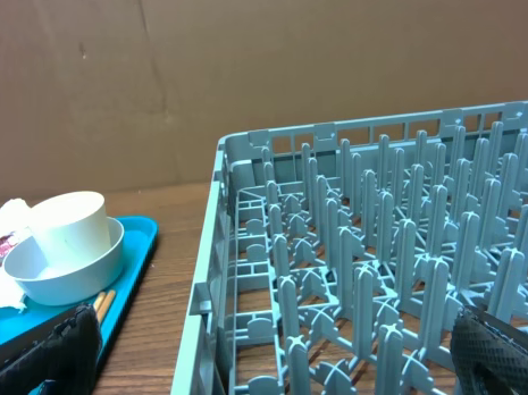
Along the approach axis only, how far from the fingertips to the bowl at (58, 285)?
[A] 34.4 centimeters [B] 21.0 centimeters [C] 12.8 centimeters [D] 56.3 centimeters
[B]
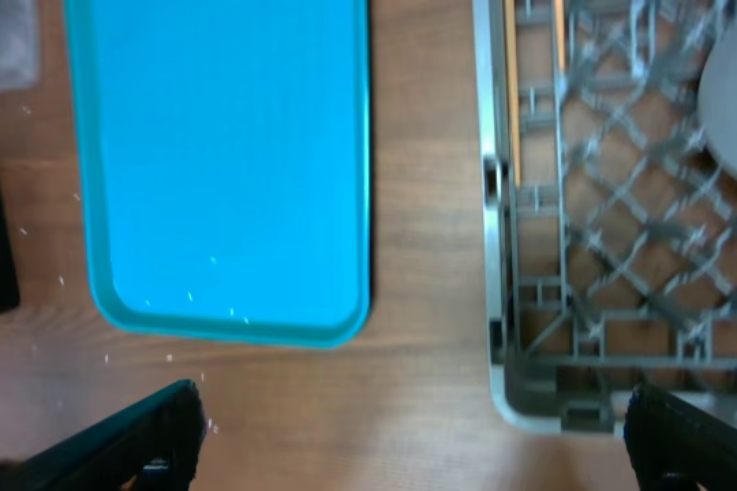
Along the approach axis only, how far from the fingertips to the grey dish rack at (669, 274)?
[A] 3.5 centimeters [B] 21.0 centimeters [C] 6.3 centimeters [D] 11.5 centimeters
[B]
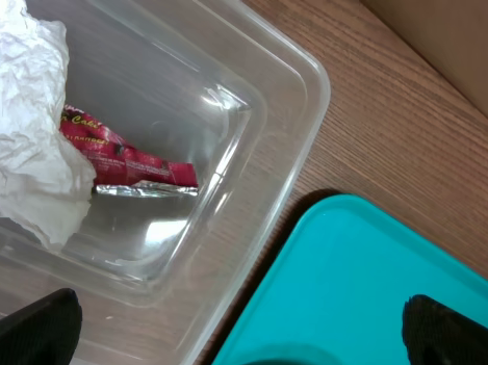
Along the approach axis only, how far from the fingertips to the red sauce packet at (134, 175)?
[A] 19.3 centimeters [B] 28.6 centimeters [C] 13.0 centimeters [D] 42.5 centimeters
[C]
